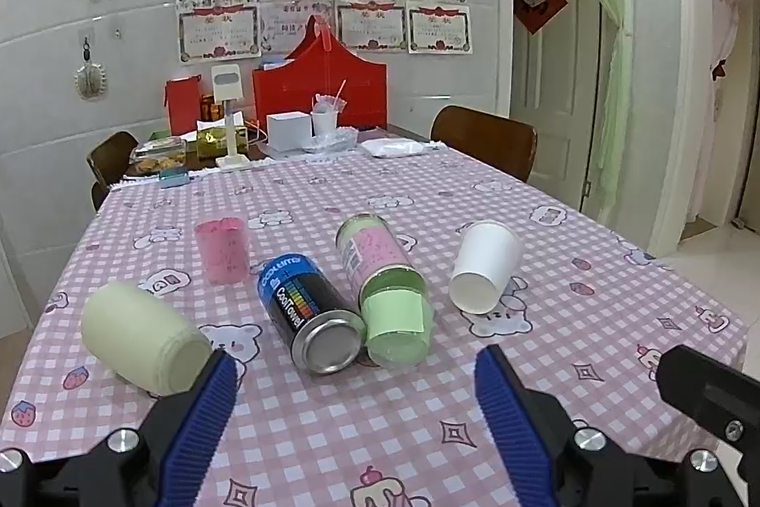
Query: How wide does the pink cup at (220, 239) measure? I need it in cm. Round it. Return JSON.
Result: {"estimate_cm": 6}
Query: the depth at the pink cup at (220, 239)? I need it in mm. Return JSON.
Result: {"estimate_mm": 456}
